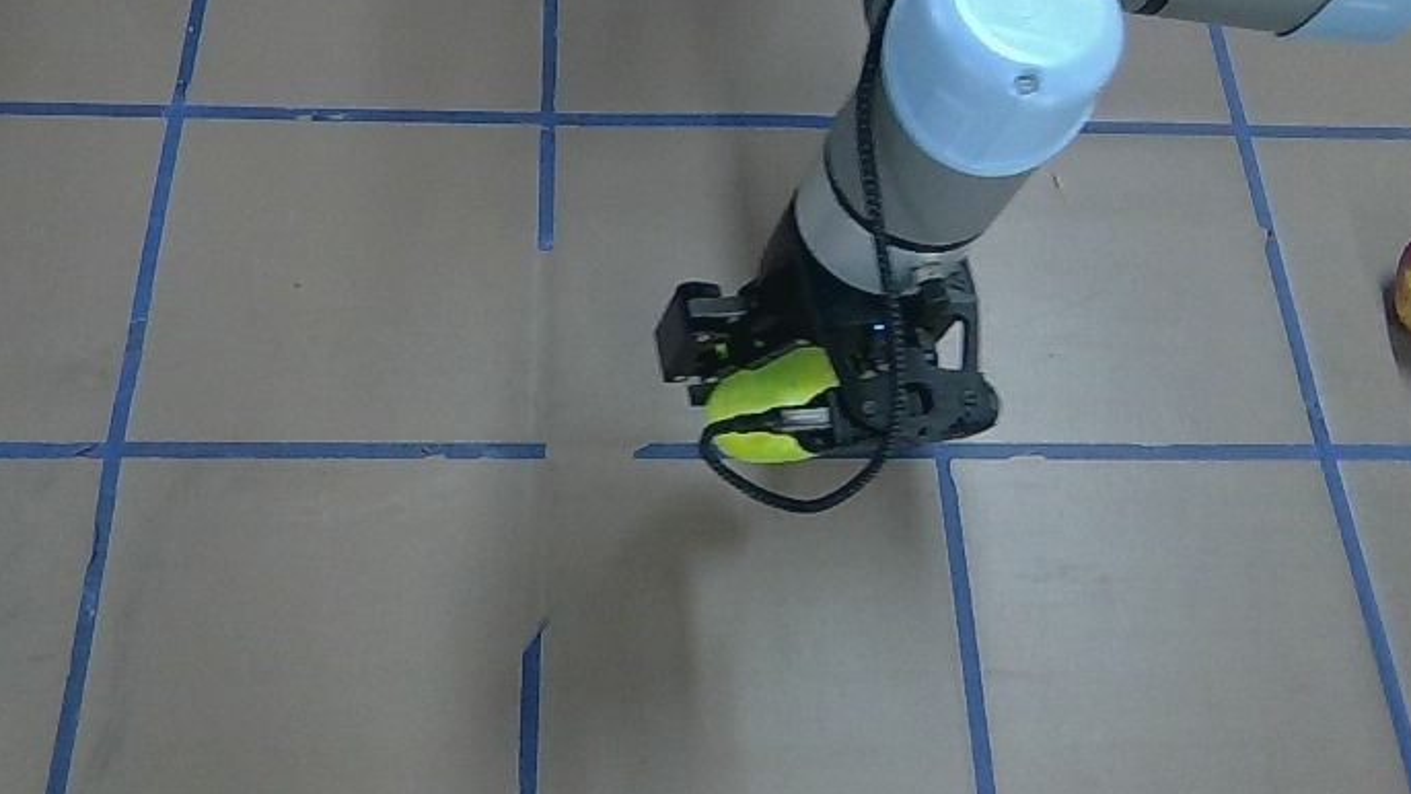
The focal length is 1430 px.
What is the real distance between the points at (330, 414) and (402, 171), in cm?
17.4
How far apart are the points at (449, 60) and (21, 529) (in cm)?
40.3
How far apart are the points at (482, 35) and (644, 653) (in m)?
0.439
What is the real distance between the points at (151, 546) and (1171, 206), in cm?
67.5
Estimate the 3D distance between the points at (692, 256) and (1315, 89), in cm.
46.7
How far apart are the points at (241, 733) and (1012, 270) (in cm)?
54.2
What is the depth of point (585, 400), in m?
0.872
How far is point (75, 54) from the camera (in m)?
0.984
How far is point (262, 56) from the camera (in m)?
0.987
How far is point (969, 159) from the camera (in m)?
0.500
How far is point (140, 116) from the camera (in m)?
0.954
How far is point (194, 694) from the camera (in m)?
0.774
